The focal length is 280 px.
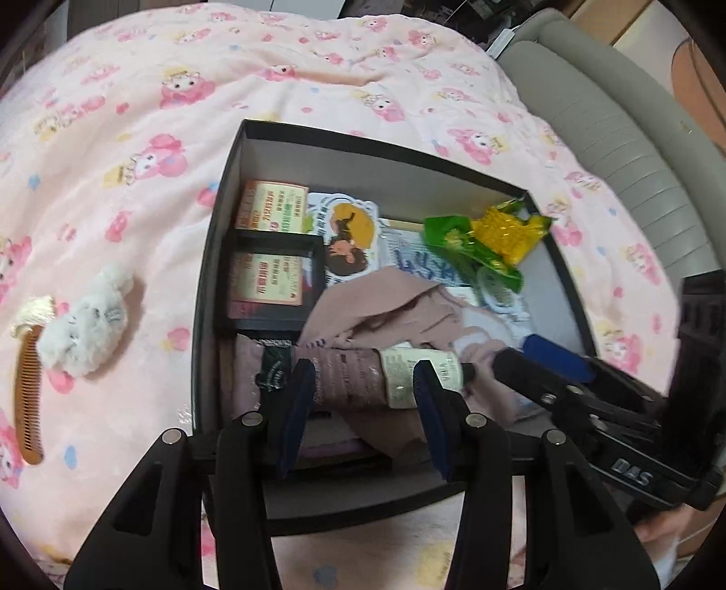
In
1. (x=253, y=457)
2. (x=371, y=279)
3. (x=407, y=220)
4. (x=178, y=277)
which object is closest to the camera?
(x=253, y=457)

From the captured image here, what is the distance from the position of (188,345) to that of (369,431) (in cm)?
14.0

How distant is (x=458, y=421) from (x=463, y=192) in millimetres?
232

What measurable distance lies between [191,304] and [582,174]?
68.2 cm

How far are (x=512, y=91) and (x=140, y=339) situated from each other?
108.1 centimetres

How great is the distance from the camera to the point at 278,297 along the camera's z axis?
0.581ft

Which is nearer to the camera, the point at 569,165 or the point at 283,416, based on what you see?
the point at 283,416

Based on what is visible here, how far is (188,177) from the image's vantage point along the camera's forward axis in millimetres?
216

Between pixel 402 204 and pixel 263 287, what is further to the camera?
pixel 402 204

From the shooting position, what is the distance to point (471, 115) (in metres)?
0.40

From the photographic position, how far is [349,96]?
14.00 inches

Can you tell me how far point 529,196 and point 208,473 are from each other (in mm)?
347

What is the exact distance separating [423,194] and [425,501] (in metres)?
0.24

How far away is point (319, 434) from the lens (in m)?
0.14

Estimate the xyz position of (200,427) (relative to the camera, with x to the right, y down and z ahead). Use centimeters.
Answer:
(-6.0, 4.9, 8.2)

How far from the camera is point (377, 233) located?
231mm

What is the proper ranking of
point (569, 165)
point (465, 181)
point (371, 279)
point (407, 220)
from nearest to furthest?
point (371, 279) < point (465, 181) < point (407, 220) < point (569, 165)

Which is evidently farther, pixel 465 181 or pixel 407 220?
pixel 407 220

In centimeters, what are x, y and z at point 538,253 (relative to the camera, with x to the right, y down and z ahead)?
(19.1, -4.6, 25.3)

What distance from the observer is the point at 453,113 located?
39.5 centimetres

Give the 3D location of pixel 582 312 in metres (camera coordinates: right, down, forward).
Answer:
(0.208, 0.015, 0.201)

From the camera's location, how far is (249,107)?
29.0 centimetres

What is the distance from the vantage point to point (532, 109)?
620mm
